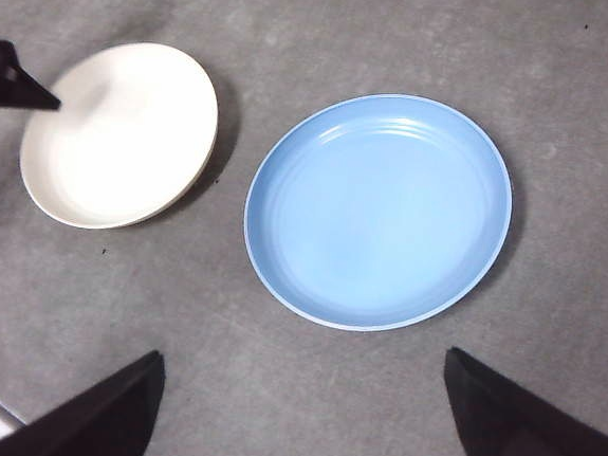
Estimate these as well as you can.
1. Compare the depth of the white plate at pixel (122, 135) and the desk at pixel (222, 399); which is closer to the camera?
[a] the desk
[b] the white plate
[a]
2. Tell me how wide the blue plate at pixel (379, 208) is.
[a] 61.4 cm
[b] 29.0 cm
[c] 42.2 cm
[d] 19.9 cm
[d]
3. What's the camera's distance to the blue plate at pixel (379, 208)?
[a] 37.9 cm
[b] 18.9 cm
[a]
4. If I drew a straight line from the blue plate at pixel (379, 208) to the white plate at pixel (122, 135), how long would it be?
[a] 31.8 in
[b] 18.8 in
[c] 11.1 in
[c]
